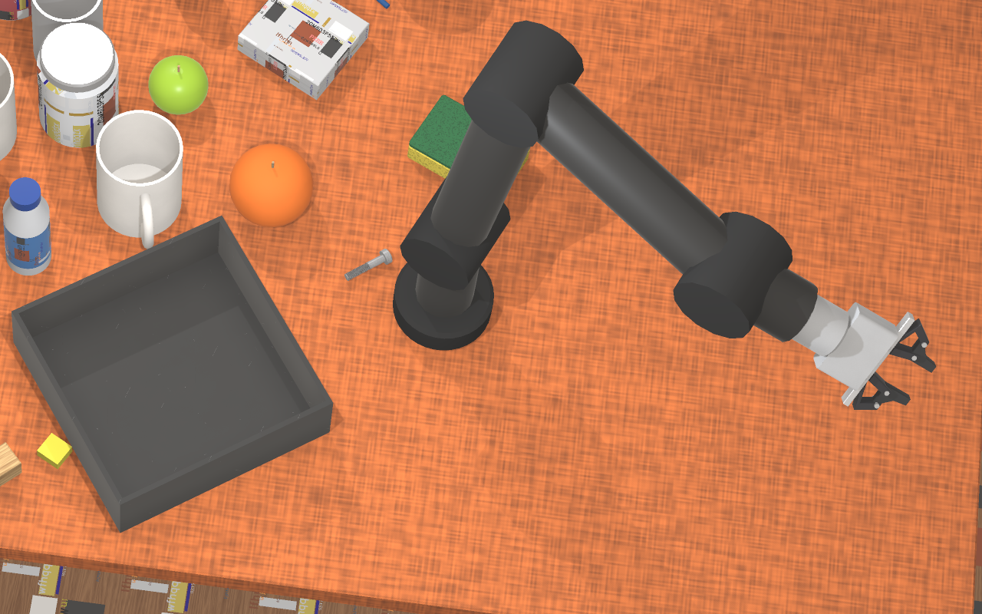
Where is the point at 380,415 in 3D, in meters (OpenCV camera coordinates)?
(-0.108, 0.106, 3.408)

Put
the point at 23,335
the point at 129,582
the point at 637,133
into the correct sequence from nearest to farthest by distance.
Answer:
the point at 23,335 → the point at 637,133 → the point at 129,582

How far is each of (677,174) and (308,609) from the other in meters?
0.832

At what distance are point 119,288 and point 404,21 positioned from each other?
0.434 m

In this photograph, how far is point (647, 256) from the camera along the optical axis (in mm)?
3512

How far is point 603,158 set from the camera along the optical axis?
3.000m

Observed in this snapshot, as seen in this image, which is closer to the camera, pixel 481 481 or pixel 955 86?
pixel 481 481

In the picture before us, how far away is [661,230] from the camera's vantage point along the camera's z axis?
9.853ft

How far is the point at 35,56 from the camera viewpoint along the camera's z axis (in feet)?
11.613

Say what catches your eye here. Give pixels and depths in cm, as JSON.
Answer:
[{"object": "block", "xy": [54, 450], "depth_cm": 334.7}, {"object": "bottle", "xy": [27, 228], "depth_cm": 335.2}]

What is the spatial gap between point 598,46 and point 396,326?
39.0 cm

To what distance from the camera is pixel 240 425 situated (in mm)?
3386

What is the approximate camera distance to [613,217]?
11.575ft

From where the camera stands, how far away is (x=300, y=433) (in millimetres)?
3355

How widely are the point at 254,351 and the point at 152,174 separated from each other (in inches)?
8.62

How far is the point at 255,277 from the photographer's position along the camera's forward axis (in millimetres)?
3384

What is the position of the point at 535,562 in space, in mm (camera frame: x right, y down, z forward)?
(42, 246, 3355)

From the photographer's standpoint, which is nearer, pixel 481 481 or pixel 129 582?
pixel 481 481
